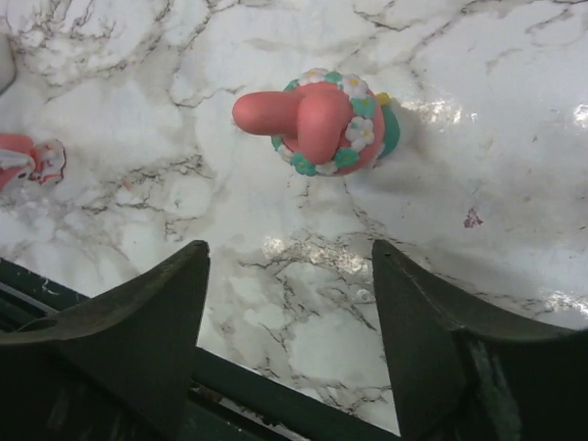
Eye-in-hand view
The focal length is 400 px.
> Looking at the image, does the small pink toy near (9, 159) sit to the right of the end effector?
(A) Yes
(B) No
(B) No
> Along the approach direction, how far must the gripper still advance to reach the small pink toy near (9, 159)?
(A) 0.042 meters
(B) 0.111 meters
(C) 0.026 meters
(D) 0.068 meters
(B) 0.111 meters
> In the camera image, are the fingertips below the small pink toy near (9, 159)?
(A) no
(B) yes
(B) yes
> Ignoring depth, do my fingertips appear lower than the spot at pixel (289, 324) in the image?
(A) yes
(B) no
(B) no
